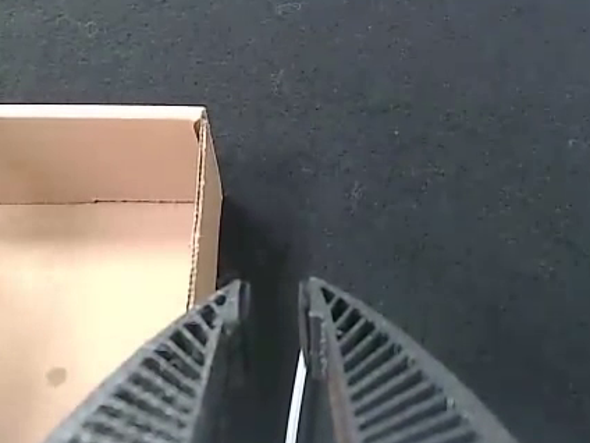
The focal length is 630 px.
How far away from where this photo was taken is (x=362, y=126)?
264mm

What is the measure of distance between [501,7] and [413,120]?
80 mm

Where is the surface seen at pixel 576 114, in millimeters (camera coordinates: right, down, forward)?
(117, -44, 260)

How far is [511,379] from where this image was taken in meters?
0.208

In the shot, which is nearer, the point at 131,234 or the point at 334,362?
the point at 334,362

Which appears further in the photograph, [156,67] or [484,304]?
[156,67]

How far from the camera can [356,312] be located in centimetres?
12.1

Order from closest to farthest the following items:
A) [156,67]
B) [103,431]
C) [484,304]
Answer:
[103,431], [484,304], [156,67]

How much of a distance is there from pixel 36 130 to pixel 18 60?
100 millimetres

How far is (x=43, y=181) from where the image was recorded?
241mm

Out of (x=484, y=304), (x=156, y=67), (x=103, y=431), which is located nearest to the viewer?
(x=103, y=431)

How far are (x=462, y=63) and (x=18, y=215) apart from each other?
19.6 cm

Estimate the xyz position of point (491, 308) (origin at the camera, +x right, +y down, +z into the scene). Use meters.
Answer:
(0.069, 0.031, 0.221)

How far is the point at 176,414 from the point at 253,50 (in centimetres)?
22.2

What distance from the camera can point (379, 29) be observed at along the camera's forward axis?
29.2 cm

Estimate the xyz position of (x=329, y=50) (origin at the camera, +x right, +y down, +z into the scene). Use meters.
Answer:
(0.016, -0.078, 0.287)

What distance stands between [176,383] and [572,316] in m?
0.163

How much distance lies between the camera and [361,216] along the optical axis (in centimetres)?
24.2

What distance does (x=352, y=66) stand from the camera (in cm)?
28.2

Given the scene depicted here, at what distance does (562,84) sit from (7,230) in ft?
0.769

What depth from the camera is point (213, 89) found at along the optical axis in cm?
28.0

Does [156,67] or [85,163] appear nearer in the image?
[85,163]

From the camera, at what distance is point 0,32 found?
1.006 ft
